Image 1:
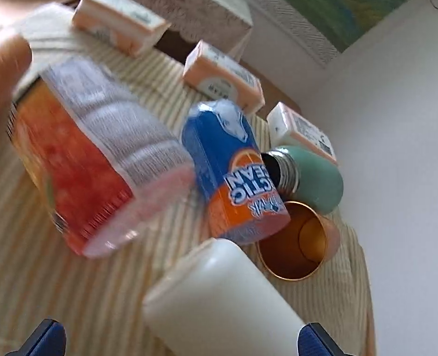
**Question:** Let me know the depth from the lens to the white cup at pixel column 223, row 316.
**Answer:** 130 millimeters

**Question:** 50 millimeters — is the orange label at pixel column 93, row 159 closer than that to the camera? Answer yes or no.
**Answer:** no

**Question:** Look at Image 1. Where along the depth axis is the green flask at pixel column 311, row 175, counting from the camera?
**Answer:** 286 millimeters

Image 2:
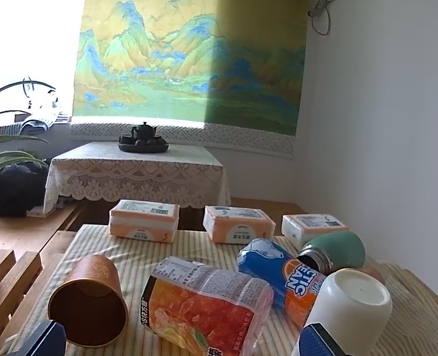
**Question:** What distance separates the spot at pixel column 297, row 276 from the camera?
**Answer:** 292 millimeters

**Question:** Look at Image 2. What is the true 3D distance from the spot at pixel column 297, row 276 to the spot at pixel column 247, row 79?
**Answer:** 1661 millimeters

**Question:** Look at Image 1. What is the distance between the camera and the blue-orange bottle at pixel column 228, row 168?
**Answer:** 226 millimeters

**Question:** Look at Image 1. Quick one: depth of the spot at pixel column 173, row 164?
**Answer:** 135 millimeters

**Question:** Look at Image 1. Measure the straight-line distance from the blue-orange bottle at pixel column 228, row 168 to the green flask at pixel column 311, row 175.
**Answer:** 107 millimeters

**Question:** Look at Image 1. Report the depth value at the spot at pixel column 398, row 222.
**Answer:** 904 millimeters

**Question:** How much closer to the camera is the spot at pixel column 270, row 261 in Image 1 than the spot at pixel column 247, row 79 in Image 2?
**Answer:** 1502 millimeters

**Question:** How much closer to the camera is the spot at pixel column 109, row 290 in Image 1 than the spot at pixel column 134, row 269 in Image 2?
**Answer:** 200 millimeters

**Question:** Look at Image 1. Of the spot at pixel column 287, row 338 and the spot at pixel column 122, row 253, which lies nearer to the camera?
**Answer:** the spot at pixel column 287, row 338

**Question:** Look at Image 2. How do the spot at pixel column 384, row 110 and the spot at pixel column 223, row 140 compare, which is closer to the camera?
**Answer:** the spot at pixel column 384, row 110

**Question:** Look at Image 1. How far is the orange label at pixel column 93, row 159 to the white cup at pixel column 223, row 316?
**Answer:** 98 millimeters

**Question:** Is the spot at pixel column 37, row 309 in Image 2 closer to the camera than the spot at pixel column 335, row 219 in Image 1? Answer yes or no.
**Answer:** yes

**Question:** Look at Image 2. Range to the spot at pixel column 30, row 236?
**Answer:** 992 millimeters

